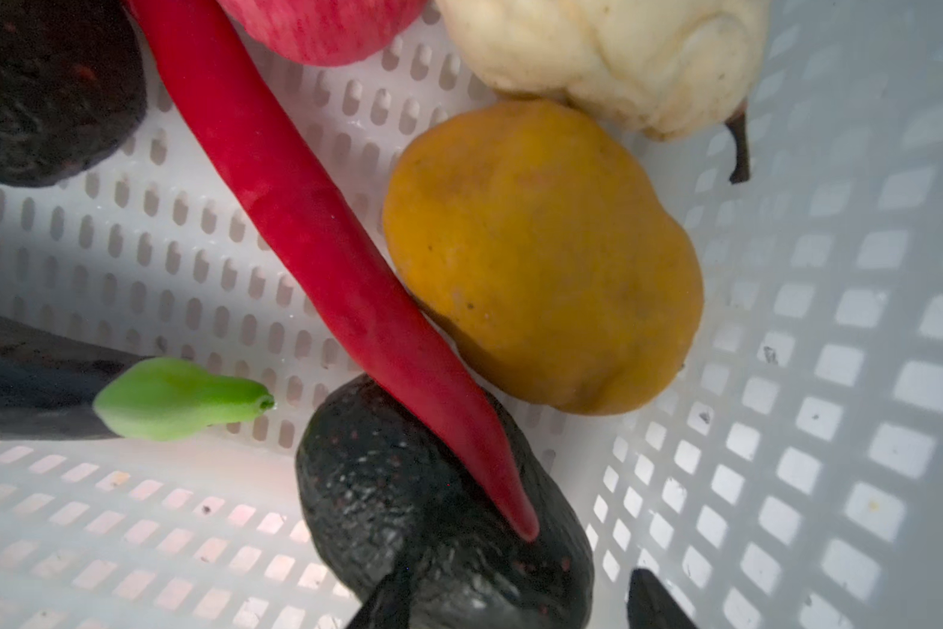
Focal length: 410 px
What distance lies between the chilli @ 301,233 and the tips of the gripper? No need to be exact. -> 4 inches
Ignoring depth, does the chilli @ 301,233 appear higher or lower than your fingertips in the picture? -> higher
